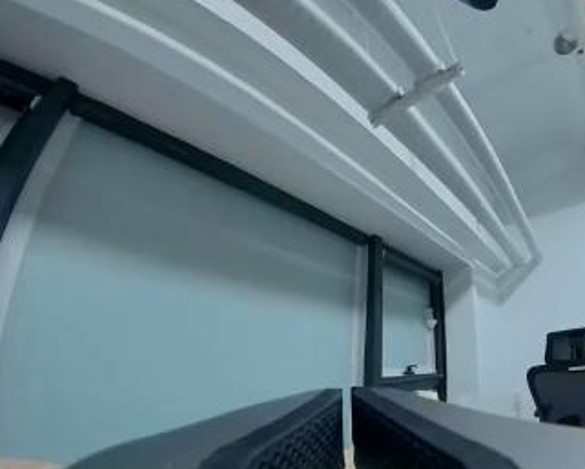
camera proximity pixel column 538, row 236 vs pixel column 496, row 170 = pixel column 496, row 170
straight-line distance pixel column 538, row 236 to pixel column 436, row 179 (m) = 1.826
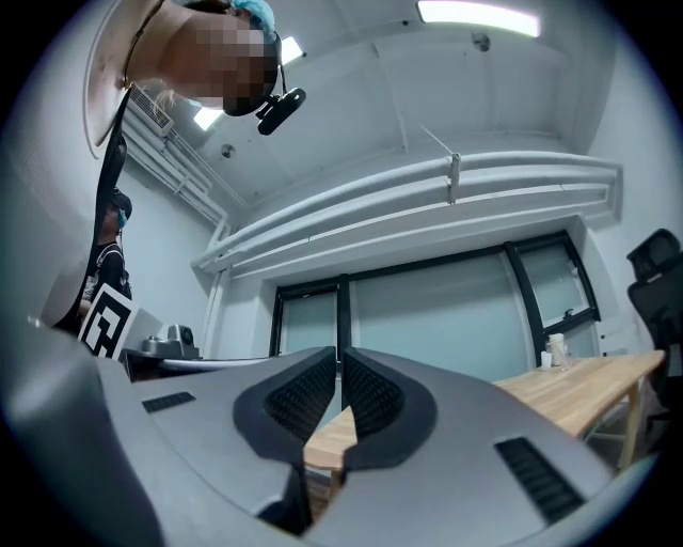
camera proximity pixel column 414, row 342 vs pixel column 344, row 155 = pixel column 414, row 342
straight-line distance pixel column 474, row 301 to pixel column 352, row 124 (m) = 2.213
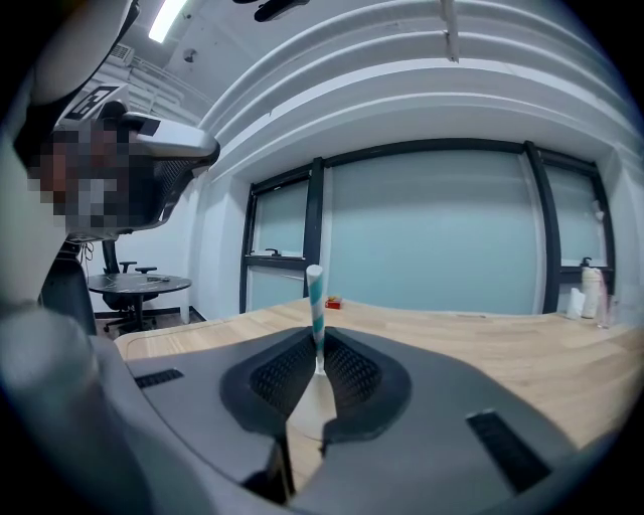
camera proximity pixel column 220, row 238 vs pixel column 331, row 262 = pixel column 331, row 262
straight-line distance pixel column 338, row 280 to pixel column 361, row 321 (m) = 0.654
